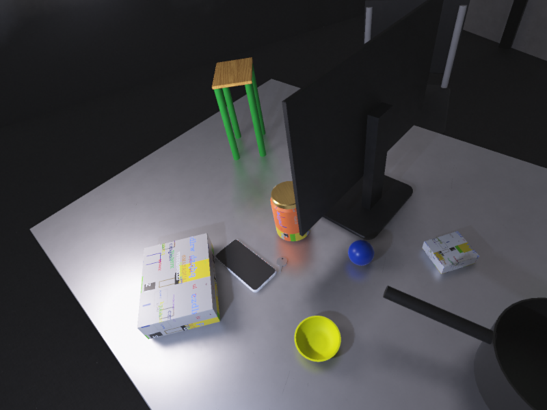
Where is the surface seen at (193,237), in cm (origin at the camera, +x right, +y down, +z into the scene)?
(-19.2, 7.8, 82.3)

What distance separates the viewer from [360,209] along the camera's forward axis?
0.873 metres

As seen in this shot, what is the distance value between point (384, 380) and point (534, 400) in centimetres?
23.2

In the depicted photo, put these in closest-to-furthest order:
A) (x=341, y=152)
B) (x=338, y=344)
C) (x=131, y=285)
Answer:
(x=338, y=344), (x=341, y=152), (x=131, y=285)

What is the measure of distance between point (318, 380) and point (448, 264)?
357 millimetres

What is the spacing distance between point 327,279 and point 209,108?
2299mm

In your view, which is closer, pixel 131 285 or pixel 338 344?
pixel 338 344

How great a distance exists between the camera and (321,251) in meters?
0.813

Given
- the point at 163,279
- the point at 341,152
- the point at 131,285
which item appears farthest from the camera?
the point at 131,285

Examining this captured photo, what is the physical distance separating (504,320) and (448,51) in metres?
1.364

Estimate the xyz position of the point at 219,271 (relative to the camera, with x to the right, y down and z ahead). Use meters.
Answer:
(-0.128, 0.159, 0.814)

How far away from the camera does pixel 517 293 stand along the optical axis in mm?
679

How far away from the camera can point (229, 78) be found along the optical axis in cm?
93.1

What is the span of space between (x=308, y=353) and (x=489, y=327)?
34.5 centimetres

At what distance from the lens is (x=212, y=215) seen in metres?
0.945

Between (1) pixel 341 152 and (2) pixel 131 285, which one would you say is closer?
(1) pixel 341 152

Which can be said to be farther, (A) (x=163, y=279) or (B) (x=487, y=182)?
(B) (x=487, y=182)

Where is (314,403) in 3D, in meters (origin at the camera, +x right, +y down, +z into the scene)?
(0.071, 0.347, 0.597)

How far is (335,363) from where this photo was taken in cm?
63.7

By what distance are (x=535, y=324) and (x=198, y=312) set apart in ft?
2.036

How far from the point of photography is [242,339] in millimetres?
692

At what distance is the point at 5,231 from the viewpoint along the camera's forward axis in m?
2.074

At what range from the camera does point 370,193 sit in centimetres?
82.6
